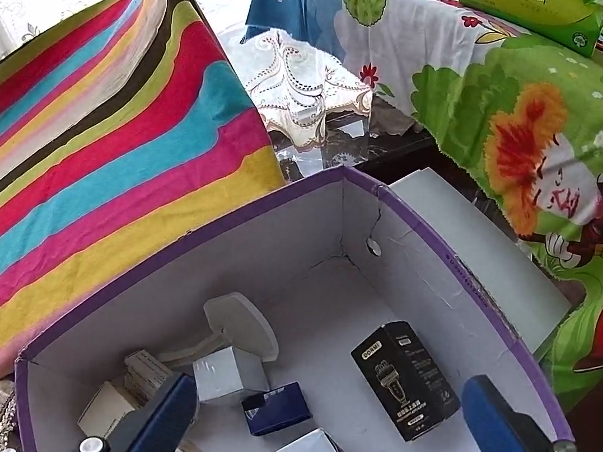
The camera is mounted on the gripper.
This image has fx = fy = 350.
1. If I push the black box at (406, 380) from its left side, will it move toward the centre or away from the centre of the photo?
away from the centre
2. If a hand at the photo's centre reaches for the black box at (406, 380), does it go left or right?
right
